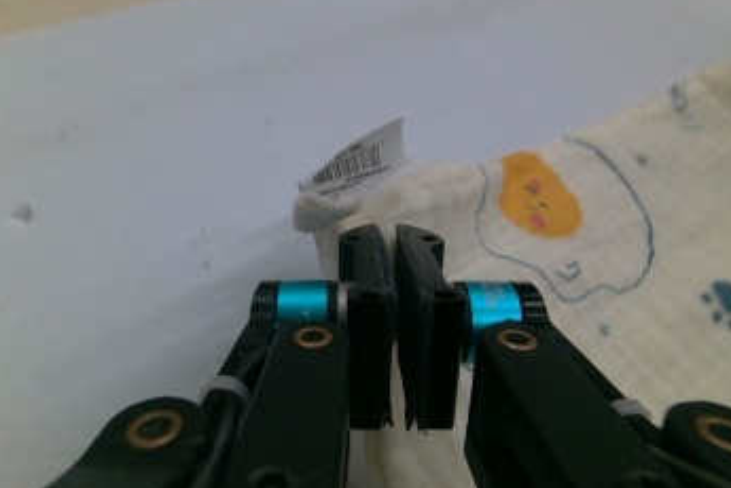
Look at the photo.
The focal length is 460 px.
The cloth at (632, 215) would end up on which side, right or left, if the picture were turned through 180°? Answer: left
If the cloth at (632, 215) were pushed a little toward the left edge of the frame, would it get farther from the centre? Answer: no
